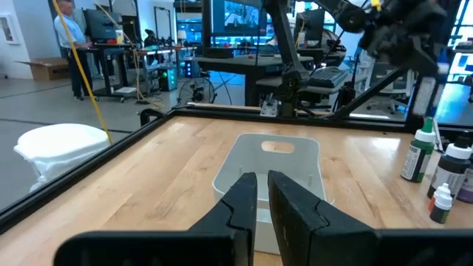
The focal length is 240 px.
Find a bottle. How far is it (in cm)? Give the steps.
Position in the image: (421, 148)
Edges: (409, 180), (431, 118)
Size in the image = √((431 - 409)² + (180 - 118)²) = 66 px
Actual size ≈ 11.7 cm
Distance from the camera = focal length · actual size / size in the image = 240 · 11.7 / 66 = 42.5 cm
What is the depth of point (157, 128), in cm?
68.6
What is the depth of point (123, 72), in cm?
418.1
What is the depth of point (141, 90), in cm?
438.9
